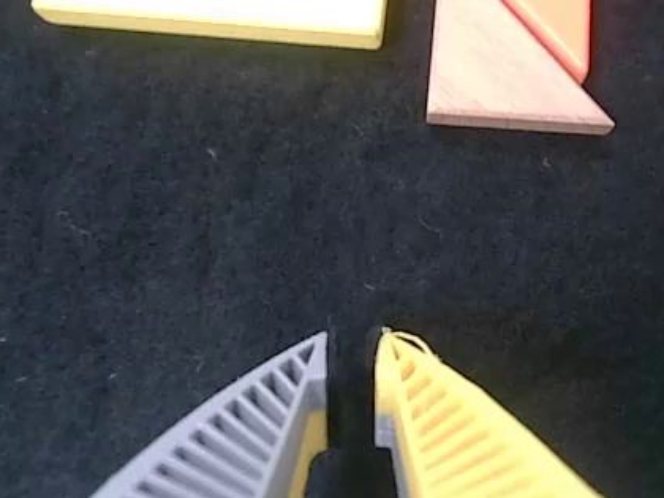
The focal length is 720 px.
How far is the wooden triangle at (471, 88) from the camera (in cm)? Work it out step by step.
Physical size ≈ 2.5 cm
Edges: (434, 123), (530, 34)
Size in the image = √((530 − 434)² + (123 − 34)²) = 131 px
Distance = focal length × physical size ÷ size in the image = 720 × 2.5 ÷ 131 = 13.7 cm
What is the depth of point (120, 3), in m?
0.141
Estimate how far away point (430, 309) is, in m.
0.131
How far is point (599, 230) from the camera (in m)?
0.132
